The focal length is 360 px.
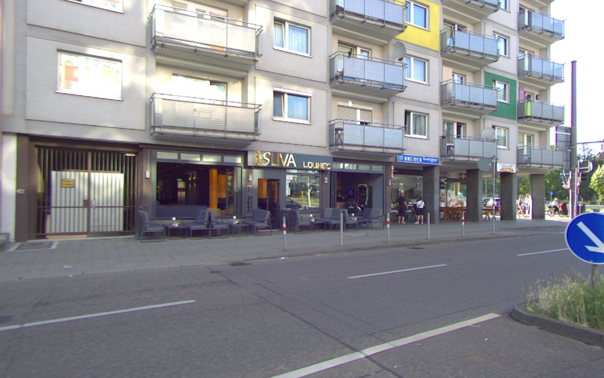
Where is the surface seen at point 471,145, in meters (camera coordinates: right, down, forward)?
(9.38, -2.34, 20.12)

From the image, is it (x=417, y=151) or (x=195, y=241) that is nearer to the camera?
(x=195, y=241)

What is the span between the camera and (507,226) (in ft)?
60.5

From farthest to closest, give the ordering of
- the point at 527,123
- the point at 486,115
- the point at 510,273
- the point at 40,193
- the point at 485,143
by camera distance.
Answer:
the point at 527,123
the point at 486,115
the point at 485,143
the point at 40,193
the point at 510,273

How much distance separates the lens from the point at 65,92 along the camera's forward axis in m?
11.2

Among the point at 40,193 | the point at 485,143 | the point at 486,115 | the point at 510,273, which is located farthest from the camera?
the point at 486,115

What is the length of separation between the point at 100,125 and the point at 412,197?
17942mm

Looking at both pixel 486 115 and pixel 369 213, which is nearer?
pixel 369 213

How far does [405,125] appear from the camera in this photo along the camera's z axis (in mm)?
19320

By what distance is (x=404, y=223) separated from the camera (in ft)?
59.2

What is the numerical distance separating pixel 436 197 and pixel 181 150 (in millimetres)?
13816

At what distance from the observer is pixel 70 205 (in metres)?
11.9

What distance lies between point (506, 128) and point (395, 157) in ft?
33.2

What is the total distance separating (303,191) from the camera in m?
18.3

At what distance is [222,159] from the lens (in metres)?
14.1

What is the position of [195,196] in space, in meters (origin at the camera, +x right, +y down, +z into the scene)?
(-6.45, 0.42, 21.72)

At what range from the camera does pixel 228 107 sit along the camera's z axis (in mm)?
12939

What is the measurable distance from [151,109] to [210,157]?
2.61m

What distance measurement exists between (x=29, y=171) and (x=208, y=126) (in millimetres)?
5657

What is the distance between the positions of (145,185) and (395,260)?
876cm

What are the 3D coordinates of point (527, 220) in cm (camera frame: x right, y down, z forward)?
(1329, 179, 2142)

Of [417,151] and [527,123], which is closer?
[417,151]

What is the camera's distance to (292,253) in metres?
9.99
